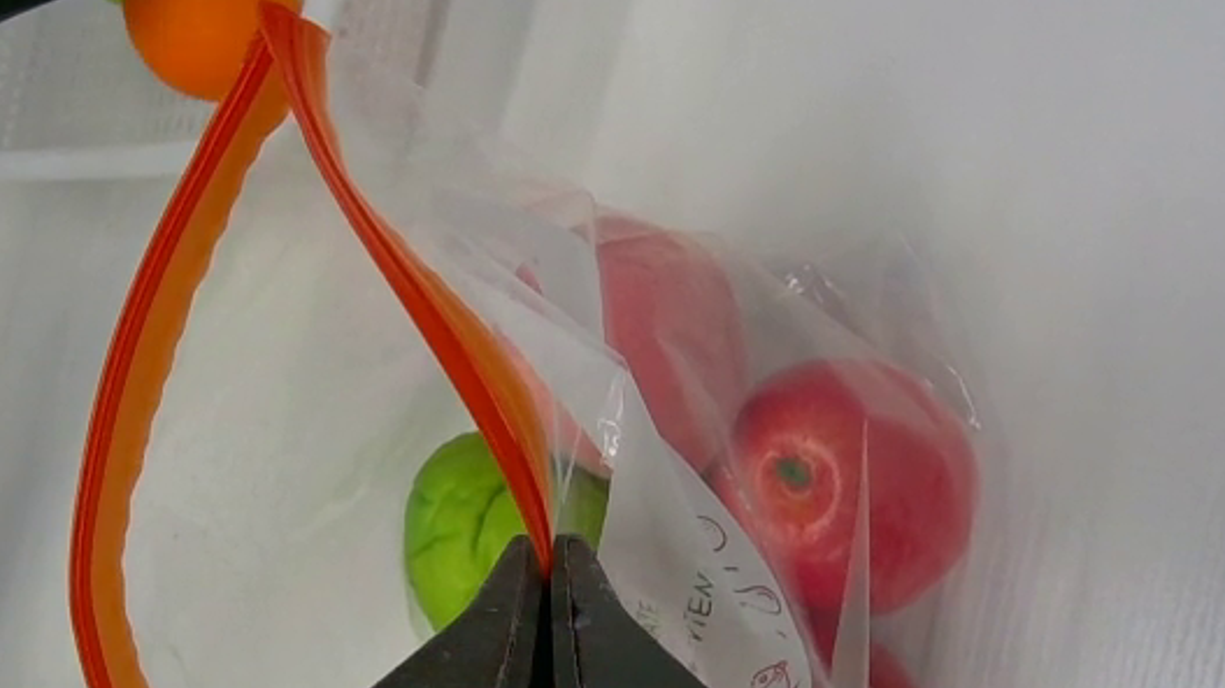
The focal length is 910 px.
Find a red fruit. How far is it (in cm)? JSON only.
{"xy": [786, 479], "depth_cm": 25.2}
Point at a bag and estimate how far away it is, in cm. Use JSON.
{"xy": [761, 426], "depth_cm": 25.6}
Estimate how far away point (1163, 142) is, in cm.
29.0
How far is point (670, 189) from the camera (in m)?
0.364
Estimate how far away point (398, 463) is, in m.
0.398
